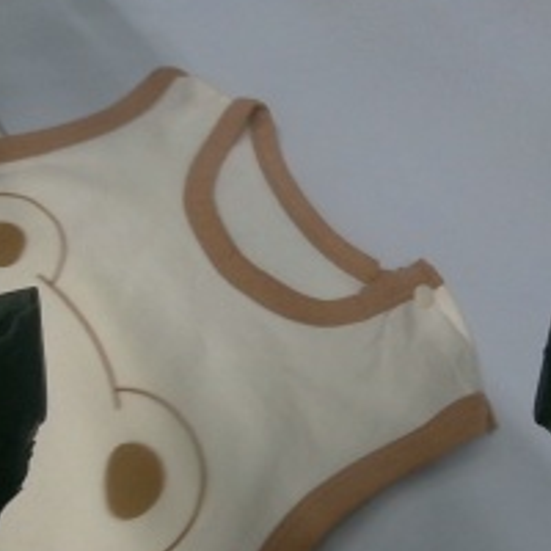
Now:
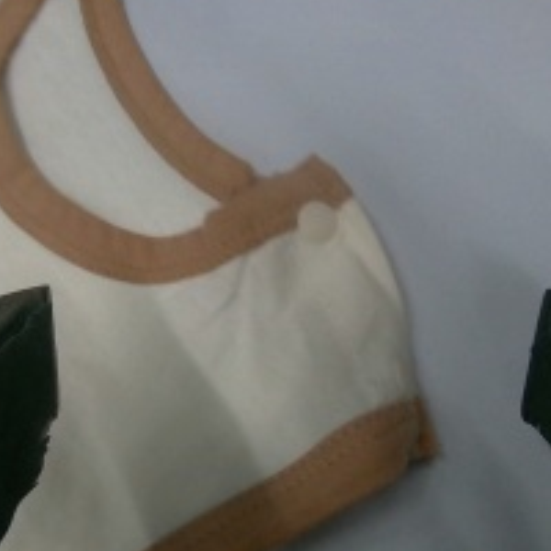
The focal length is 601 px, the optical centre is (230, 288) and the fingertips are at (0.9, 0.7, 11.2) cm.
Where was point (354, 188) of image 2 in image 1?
[443, 278]
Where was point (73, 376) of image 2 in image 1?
[283, 377]
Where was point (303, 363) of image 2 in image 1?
[424, 372]
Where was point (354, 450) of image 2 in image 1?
[452, 420]
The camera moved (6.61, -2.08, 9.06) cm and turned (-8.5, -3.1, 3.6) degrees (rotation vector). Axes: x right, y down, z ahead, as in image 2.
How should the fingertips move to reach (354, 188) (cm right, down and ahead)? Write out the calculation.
In image 1: (443, 278)
Lens distortion: small
Without the rotation = (443, 278) rotated by (8.5, 3.1, -3.6) degrees = (480, 172)
Parallax in x = 480 - 354 = 126 px
Pixels from centre = 480 - 230 = 250 px
Depth = (focal length * move right - pixels from centre * move ahead) / parallax = (601 * 6.61 - 250 * 9.06) / 126 = (3972.61 - 2265) / 126 = 1707.61 / 126 = 13.6 cm
Right of the camera = (x - centre x) * depth / focal length = (354 - 230) * 13.6 / 601 = 2.8 cm
Down from the camera = (y - centre y) * depth / focal length = (188 - 288) * 13.6 / 601 = -2.3 cm
Offset = (right, down, depth) - fingertips = (2.8, -2.3, 13.6) - (0.9, 0.7, 11.2) = (1.9, -3.0, 2.4) cm
Is that point where the fingertips would close? no
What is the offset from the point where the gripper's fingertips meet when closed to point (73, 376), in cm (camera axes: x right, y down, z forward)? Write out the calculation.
In image 1: (283, 377)
Lens distortion: small
Without the rotation = (283, 377) rotated by (8.5, 3.1, -3.6) degrees = (318, 283)
Parallax in x = 318 - 73 = 245 px
Pixels from centre = 318 - 230 = 88 px
Depth = (focal length * move right - pixels from centre * move ahead) / parallax = (601 * 6.61 - 88 * 9.06) / 245 = (3972.61 - 797.28) / 245 = 3175.33 / 245 = 13.0 cm
Right of the camera = (x - centre x) * depth / focal length = (73 - 230) * 13.0 / 601 = -3.4 cm
Down from the camera = (y - centre y) * depth / focal length = (376 - 288) * 13.0 / 601 = 1.9 cm
Offset = (right, down, depth) - fingertips = (-3.4, 1.9, 13.0) - (0.9, 0.7, 11.2) = (-4.3, 1.2, 1.8) cm
Is that point where the fingertips would close? maybe
